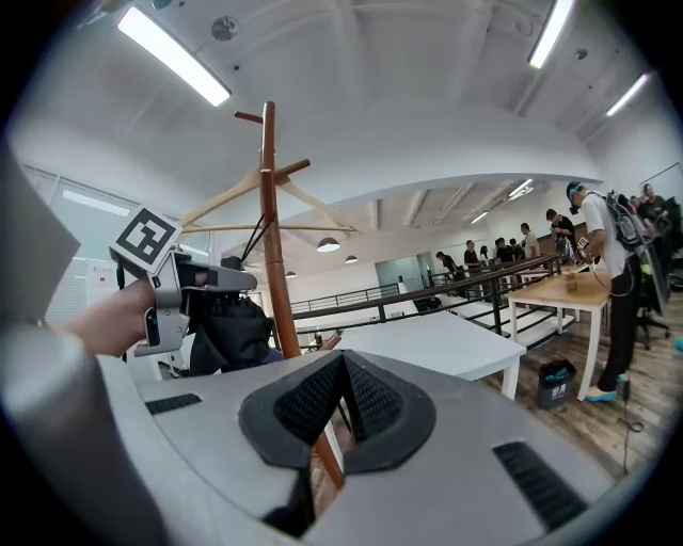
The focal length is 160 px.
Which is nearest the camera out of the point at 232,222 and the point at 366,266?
point at 232,222
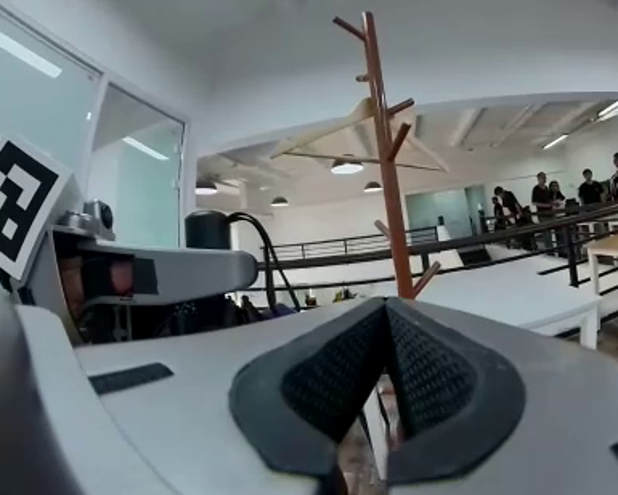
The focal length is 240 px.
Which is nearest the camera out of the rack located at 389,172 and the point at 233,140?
rack located at 389,172
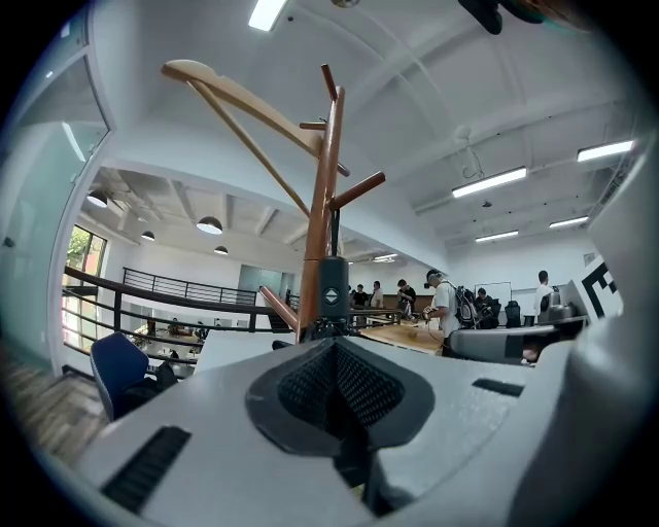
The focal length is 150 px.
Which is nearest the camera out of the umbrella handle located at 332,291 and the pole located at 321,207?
umbrella handle
